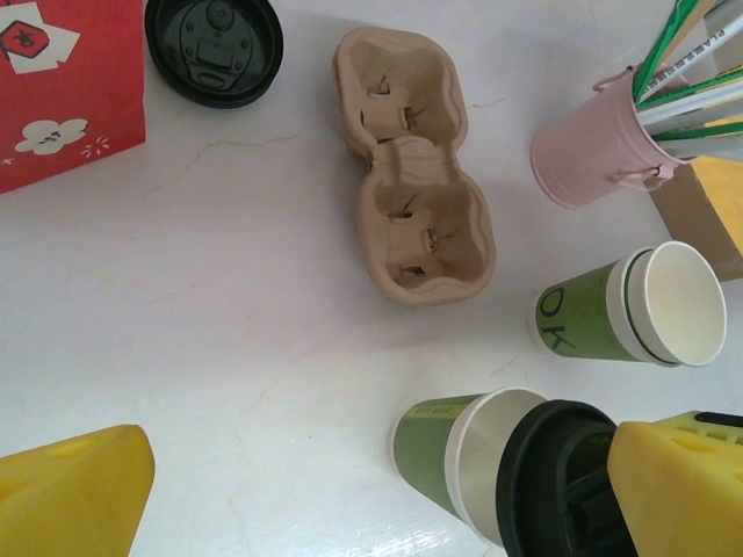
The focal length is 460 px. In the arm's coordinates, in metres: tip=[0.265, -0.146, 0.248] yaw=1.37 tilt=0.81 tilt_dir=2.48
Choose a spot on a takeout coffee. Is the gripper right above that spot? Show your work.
Takeout coffee: at (447, 447)
Where the gripper would land: (229, 414)
Offset right in the image: about 0.105 m
Offset up in the image: about -0.017 m
Image right, in the arm's axes = (cos(yaw), sin(yaw)) = (cos(1.37), sin(1.37)) = (0.199, 0.980)
Image up, in the arm's axes = (-sin(yaw), cos(yaw)) = (-0.980, 0.199)
Move = offset right * image right + offset up * image up = 0.105 * (0.199, 0.980) + (-0.017) * (-0.980, 0.199) = (0.038, 0.100) m
Goal = tip + move = (0.265, -0.146) + (0.038, 0.100) = (0.303, -0.046) m
Length of the move = sqrt(0.038^2 + 0.100^2) = 0.107 m
Lined up (within 0.02 m)? 0.107 >= 0.02, so no
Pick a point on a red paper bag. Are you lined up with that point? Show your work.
Red paper bag: at (64, 81)
Where the gripper would land: (229, 414)
Offset right in the image: about -0.099 m
Offset up in the image: about 0.155 m
Image right, in the arm's axes = (cos(yaw), sin(yaw)) = (cos(1.37), sin(1.37)) = (0.199, 0.980)
Image up, in the arm's axes = (-sin(yaw), cos(yaw)) = (-0.980, 0.199)
Move = offset right * image right + offset up * image up = -0.099 * (0.199, 0.980) + 0.155 * (-0.980, 0.199) = (-0.172, -0.066) m
Goal = tip + move = (0.265, -0.146) + (-0.172, -0.066) = (0.093, -0.212) m
Length of the move = sqrt((-0.172)^2 + (-0.066)^2) = 0.184 m
Lined up (within 0.02 m)? 0.184 >= 0.02, so no
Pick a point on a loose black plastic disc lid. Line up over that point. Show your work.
Loose black plastic disc lid: at (215, 46)
Where the gripper would land: (229, 414)
Offset right in the image: about -0.031 m
Offset up in the image: about 0.254 m
Image right, in the arm's axes = (cos(yaw), sin(yaw)) = (cos(1.37), sin(1.37)) = (0.199, 0.980)
Image up, in the arm's axes = (-sin(yaw), cos(yaw)) = (-0.980, 0.199)
Move = offset right * image right + offset up * image up = -0.031 * (0.199, 0.980) + 0.254 * (-0.980, 0.199) = (-0.255, 0.020) m
Goal = tip + move = (0.265, -0.146) + (-0.255, 0.020) = (0.010, -0.126) m
Length of the move = sqrt((-0.255)^2 + 0.020^2) = 0.256 m
Lined up before moving (within 0.02 m)? 0.256 >= 0.02, so no
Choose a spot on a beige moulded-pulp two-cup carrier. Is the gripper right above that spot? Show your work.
Beige moulded-pulp two-cup carrier: at (412, 163)
Where the gripper would land: (229, 414)
Offset right in the image: about 0.110 m
Offset up in the image: about 0.176 m
Image right, in the arm's axes = (cos(yaw), sin(yaw)) = (cos(1.37), sin(1.37)) = (0.199, 0.980)
Image up, in the arm's axes = (-sin(yaw), cos(yaw)) = (-0.980, 0.199)
Move = offset right * image right + offset up * image up = 0.110 * (0.199, 0.980) + 0.176 * (-0.980, 0.199) = (-0.151, 0.143) m
Goal = tip + move = (0.265, -0.146) + (-0.151, 0.143) = (0.114, -0.003) m
Length of the move = sqrt((-0.151)^2 + 0.143^2) = 0.208 m
Lined up (within 0.02 m)? 0.208 >= 0.02, so no
